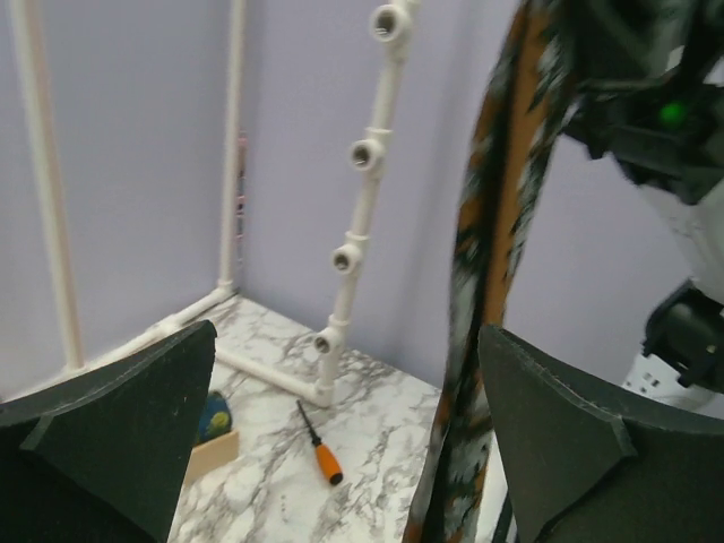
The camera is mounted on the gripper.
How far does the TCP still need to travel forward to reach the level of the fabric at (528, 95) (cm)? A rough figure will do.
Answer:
6 cm
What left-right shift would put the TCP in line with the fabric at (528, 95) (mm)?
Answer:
60 mm to the right
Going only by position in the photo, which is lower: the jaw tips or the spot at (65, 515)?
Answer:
the spot at (65, 515)
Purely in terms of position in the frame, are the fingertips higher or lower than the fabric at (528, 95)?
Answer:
lower
